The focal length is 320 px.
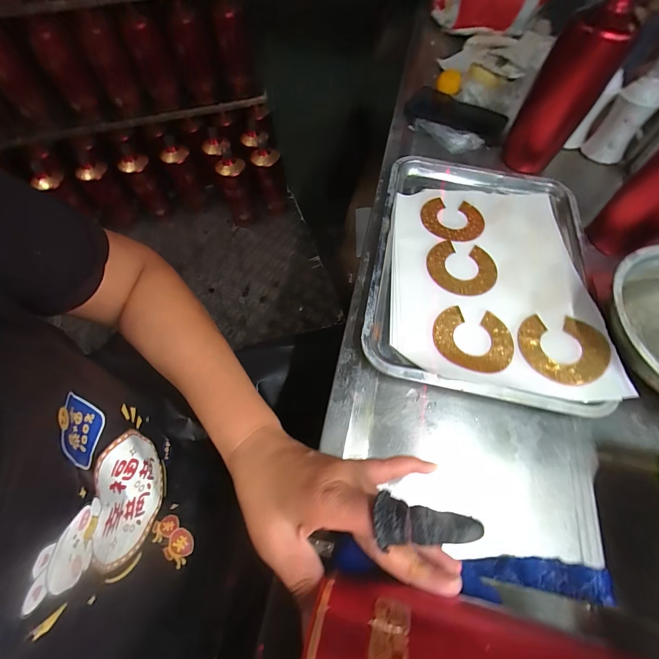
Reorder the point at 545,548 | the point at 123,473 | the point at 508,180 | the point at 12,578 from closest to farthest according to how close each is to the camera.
the point at 12,578, the point at 123,473, the point at 545,548, the point at 508,180

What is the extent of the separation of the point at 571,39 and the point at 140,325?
0.59 metres

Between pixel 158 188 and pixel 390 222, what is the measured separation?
2.454ft

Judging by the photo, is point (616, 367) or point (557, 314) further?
point (557, 314)

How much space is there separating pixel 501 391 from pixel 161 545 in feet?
1.04

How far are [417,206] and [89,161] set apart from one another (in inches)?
36.48

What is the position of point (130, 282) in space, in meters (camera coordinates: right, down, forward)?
(-0.179, -0.042, 0.285)

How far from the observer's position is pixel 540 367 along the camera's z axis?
0.33 m

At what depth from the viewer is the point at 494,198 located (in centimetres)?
45.9

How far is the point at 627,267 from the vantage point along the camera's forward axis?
34.2 centimetres

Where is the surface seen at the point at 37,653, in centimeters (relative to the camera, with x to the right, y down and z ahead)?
(-14.4, 15.9, 15.7)

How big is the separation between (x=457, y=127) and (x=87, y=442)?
0.66m

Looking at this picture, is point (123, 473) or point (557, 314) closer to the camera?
point (123, 473)

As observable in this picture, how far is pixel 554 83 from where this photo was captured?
0.42 metres

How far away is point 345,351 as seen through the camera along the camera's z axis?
13.15 inches

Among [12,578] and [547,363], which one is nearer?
[12,578]

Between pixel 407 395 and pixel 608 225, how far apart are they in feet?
1.19

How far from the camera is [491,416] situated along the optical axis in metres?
0.31

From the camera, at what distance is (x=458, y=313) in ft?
1.19

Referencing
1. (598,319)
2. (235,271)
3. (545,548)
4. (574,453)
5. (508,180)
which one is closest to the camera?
(545,548)

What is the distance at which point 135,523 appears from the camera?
23.2 centimetres

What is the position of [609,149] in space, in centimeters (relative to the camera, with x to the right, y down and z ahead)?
(44.7, -28.7, 50.9)

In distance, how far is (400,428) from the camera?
1.009 ft
